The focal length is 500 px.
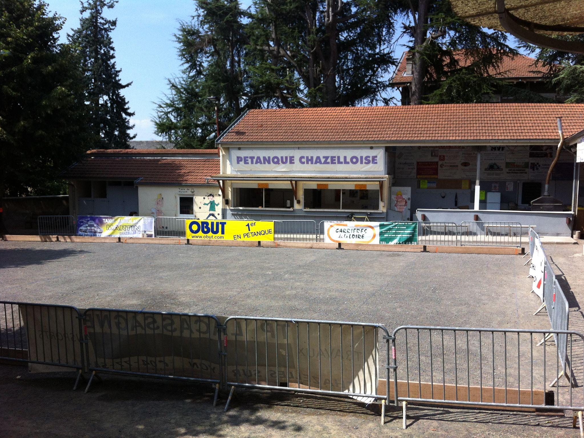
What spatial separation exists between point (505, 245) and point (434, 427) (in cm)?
1521

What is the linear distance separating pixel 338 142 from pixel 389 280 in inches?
470

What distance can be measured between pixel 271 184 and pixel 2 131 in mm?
12598

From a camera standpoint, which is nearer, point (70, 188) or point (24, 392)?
point (24, 392)

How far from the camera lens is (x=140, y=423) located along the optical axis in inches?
225

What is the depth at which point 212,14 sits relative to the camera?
3985cm

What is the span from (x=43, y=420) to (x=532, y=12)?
21.4 feet

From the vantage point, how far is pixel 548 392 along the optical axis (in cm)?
586

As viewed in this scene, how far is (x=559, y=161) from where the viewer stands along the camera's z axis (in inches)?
981

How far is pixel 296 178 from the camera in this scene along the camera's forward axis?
2447 centimetres

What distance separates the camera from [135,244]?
71.6ft

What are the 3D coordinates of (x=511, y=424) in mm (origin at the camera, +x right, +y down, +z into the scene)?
(2473, 2311, 5588)

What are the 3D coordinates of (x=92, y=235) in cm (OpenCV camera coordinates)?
(-944, 80, 2349)

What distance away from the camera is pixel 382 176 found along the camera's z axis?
2336cm

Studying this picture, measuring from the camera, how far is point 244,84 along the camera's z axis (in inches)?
1622

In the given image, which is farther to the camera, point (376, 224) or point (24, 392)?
point (376, 224)

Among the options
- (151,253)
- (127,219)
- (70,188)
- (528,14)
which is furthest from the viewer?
(70,188)

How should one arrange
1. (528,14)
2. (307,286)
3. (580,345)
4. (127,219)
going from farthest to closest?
(127,219)
(307,286)
(580,345)
(528,14)

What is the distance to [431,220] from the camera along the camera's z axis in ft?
75.3

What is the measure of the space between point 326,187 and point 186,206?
7655 mm

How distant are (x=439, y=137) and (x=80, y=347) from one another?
20149mm

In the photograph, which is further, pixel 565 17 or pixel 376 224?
pixel 376 224

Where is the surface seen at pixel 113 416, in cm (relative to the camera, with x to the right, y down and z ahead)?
(-214, 235, 594)
